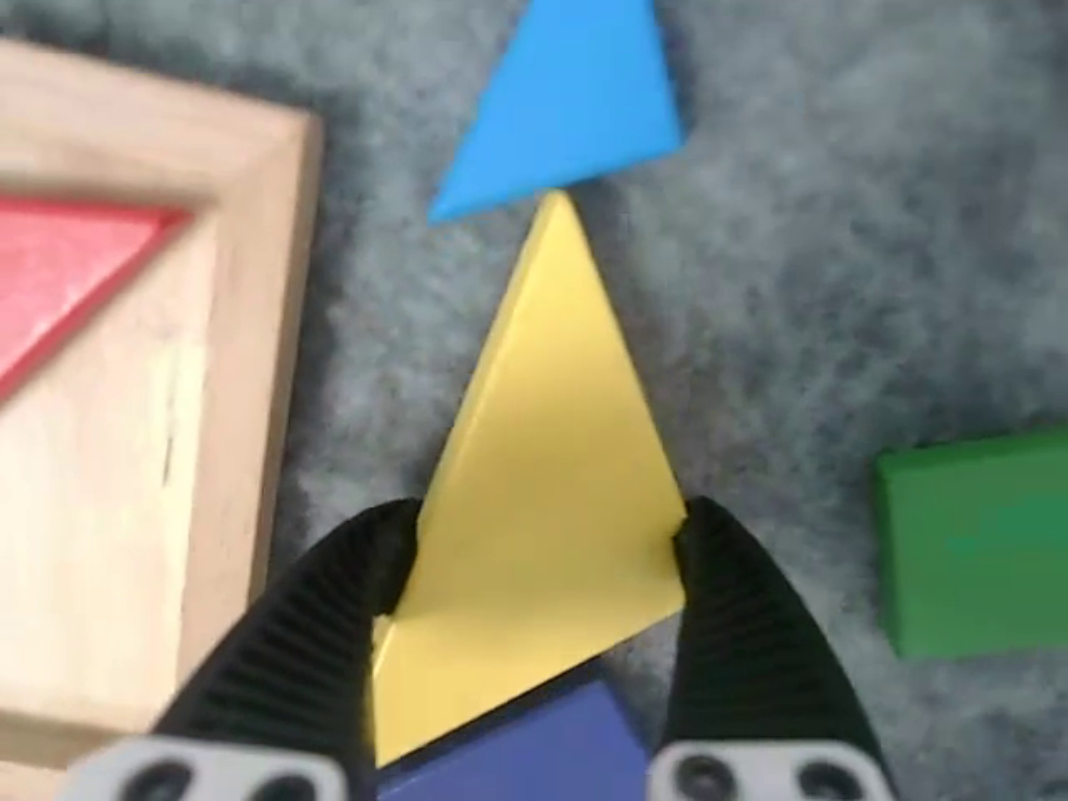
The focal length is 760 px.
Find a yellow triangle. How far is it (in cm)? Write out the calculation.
Position in the image: (551, 518)
Edge pixels: (437, 467), (669, 544)
Apparent size = √((669 - 437)² + (544 - 467)²) = 244 px
True size ≈ 3.7 cm
Depth = focal length · true size / apparent size = 760 · 3.7 / 244 = 11.5 cm
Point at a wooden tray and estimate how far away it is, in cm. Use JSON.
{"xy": [139, 443], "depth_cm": 11.6}
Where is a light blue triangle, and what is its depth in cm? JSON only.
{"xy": [576, 107], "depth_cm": 9.4}
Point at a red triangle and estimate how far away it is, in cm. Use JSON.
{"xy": [69, 254], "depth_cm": 9.9}
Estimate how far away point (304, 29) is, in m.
0.100
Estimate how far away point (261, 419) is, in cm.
10.7
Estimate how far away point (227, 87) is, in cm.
10.2
